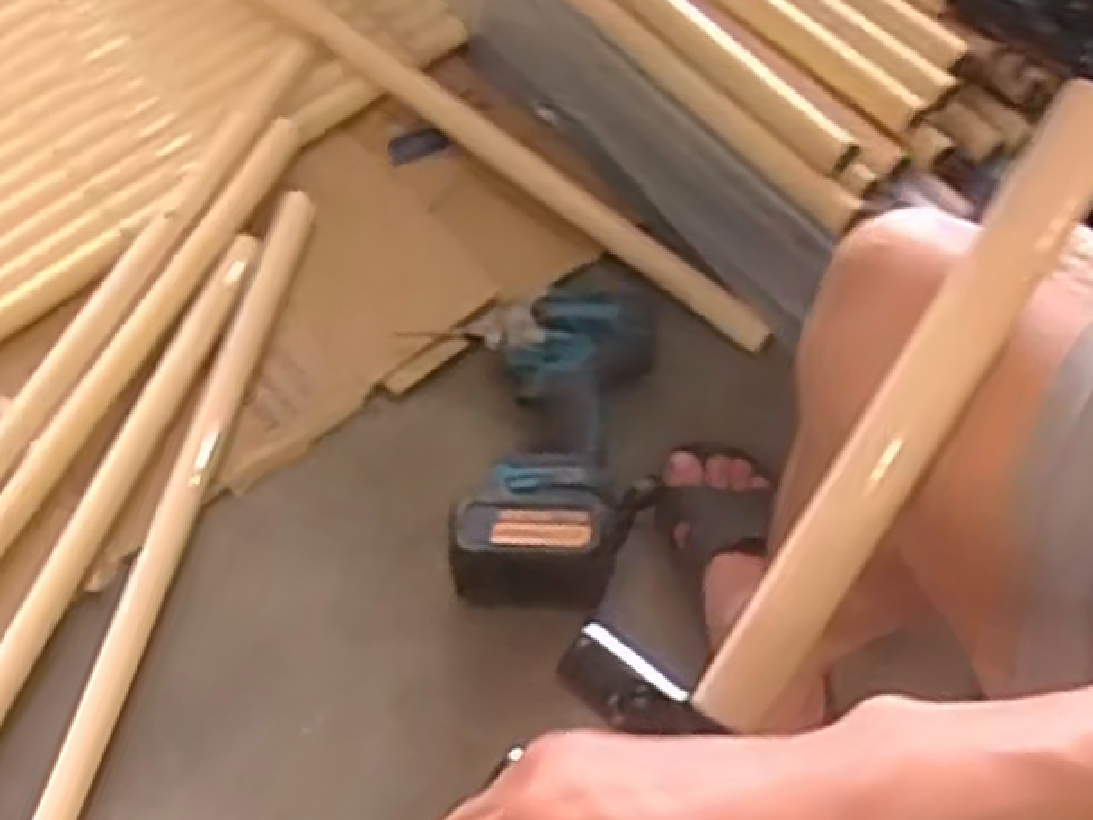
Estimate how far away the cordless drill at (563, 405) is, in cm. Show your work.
Endpoints: (601, 272), (516, 607)
Real span ~ 25.7 cm
Apparent span = sqrt((601 - 516)**2 + (607 - 272)**2) = 346 px
Focal length ~ 1390 px
Depth = focal length * real span / apparent span = 1390 * 25.7 / 346 = 103.2 cm
